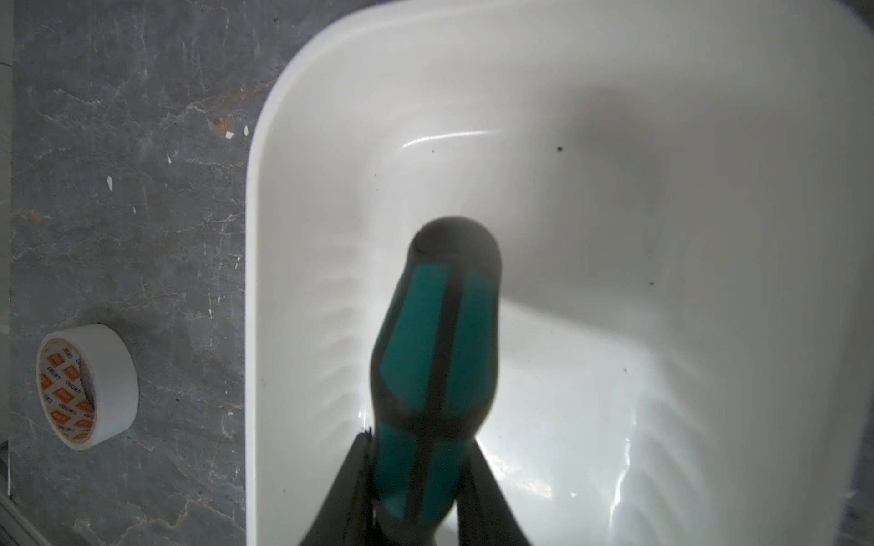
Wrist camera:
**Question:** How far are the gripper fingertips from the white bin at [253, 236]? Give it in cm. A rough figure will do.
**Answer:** Approximately 9cm.

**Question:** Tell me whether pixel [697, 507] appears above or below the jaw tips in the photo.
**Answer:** Below.

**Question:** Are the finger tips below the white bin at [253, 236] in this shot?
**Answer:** Yes.

